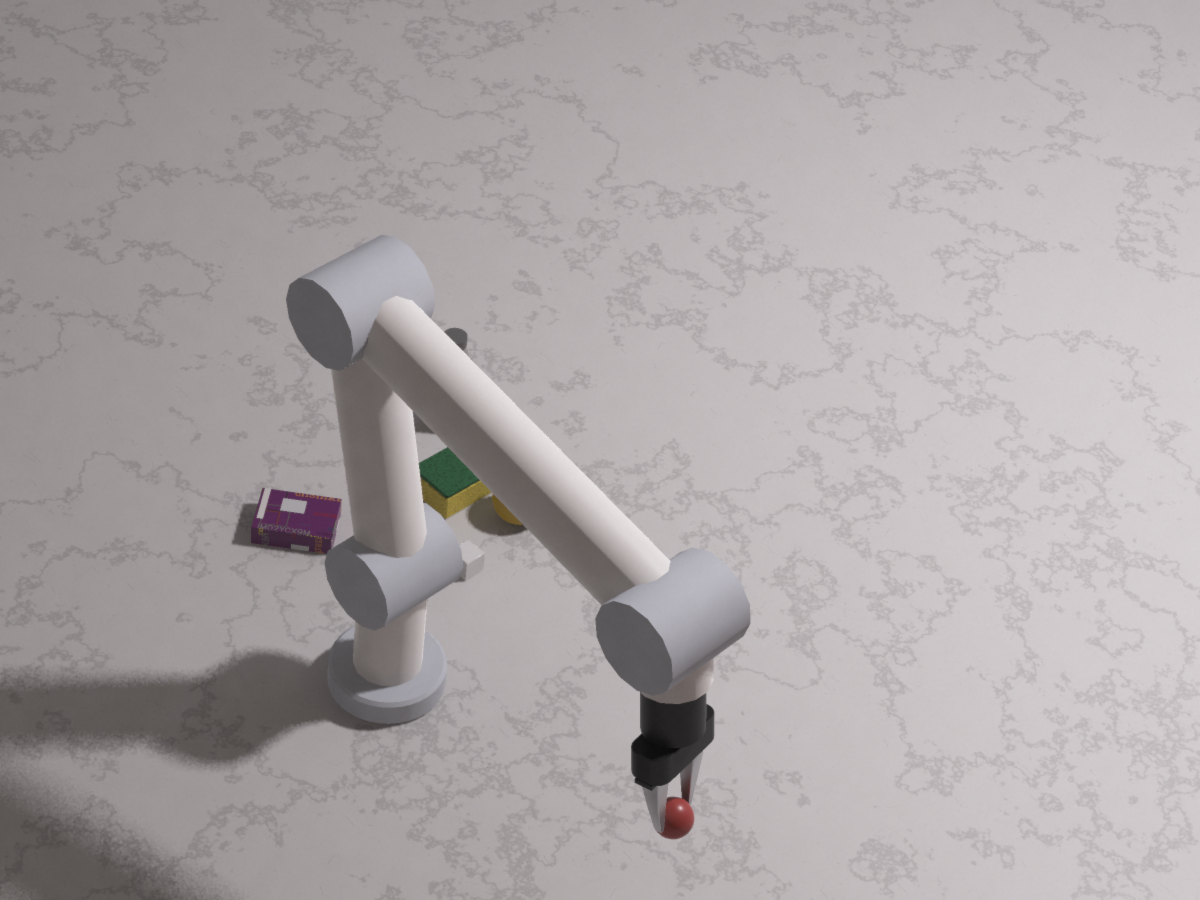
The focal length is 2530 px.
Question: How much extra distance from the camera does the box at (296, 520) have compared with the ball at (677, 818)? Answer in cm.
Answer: 45 cm.

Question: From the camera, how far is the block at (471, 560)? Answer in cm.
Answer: 295 cm.

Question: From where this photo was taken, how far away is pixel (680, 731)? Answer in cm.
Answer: 243 cm.

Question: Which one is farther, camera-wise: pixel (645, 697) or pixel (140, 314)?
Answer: Pixel (140, 314).

